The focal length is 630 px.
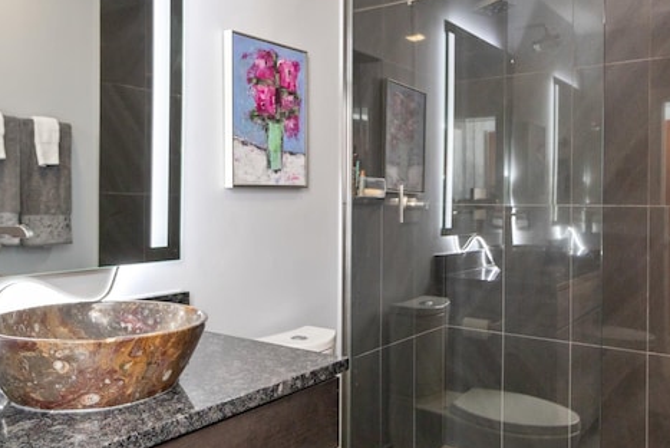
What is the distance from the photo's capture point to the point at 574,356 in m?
2.45

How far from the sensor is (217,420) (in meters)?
0.97

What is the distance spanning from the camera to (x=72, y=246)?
1.40 metres

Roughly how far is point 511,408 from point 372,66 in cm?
146

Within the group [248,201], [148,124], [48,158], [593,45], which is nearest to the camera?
[48,158]

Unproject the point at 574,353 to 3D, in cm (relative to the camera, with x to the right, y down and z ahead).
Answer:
(91, 49, 245)

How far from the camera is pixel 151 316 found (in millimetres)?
1287

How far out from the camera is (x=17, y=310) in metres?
1.13

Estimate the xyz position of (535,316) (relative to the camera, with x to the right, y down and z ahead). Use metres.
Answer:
(0.78, 0.36, 2.49)

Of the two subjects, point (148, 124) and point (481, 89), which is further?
point (481, 89)

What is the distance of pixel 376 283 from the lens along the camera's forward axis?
2538 millimetres

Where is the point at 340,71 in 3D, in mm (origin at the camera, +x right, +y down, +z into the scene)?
(20, -594, 2451)

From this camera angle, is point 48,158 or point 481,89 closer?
point 48,158

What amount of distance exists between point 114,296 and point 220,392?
0.59 metres

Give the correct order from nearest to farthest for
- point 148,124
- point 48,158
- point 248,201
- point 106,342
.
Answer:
point 106,342
point 48,158
point 148,124
point 248,201

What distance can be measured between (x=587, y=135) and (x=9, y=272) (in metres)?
1.94

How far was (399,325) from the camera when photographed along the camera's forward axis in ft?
8.50

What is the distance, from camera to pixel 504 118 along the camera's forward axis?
245cm

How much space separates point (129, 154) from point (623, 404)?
2284 millimetres

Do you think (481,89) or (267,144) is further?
(481,89)

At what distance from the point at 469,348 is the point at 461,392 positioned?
19 cm

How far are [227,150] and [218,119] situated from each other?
9 centimetres

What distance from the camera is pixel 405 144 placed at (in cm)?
252
